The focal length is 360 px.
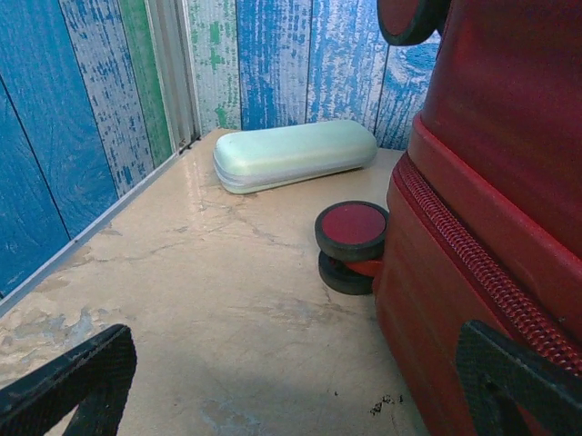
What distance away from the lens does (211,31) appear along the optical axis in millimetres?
455

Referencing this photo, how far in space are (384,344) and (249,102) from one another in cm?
38.2

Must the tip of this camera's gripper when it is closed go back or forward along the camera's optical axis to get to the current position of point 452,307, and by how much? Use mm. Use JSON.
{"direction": "forward", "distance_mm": 38}

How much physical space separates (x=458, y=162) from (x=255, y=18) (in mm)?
394

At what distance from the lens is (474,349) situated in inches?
3.37

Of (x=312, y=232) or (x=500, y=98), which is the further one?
(x=312, y=232)

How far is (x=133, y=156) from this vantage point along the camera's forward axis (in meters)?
0.45

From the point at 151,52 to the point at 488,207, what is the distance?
459 mm

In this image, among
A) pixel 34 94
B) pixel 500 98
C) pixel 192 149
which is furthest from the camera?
pixel 192 149

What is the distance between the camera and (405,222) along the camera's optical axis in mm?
163

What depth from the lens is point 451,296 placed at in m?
0.13

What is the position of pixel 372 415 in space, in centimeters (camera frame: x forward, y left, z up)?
(19.3, -4.4, -10.8)

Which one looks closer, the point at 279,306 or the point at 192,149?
the point at 279,306

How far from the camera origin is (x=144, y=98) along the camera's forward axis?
448mm

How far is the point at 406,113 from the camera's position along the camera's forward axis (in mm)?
453

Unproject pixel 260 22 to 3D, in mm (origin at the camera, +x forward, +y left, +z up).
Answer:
(437, 40, 243)

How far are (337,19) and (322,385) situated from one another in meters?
0.40

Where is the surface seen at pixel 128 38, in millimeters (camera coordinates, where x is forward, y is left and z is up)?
(403, 188, 207)

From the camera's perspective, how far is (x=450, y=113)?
136 millimetres

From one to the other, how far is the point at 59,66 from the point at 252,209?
0.22 metres

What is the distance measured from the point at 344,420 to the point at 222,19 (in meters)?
0.46

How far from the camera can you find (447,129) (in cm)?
13.9

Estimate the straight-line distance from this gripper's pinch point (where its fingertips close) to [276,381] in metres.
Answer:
0.13

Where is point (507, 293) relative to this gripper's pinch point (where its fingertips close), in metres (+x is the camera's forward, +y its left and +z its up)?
(0.011, -0.065, 0.010)

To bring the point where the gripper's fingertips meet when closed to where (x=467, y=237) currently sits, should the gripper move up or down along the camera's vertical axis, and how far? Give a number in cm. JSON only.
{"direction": "up", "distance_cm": 2.6}

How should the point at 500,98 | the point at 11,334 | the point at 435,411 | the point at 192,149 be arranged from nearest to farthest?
the point at 500,98
the point at 435,411
the point at 11,334
the point at 192,149
